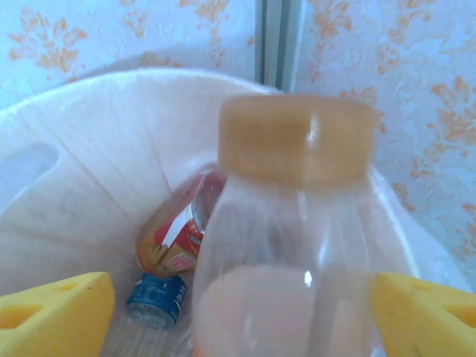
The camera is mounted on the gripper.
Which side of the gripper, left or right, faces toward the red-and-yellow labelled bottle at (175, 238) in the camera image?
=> left
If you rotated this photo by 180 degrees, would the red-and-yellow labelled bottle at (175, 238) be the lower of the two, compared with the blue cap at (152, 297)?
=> yes
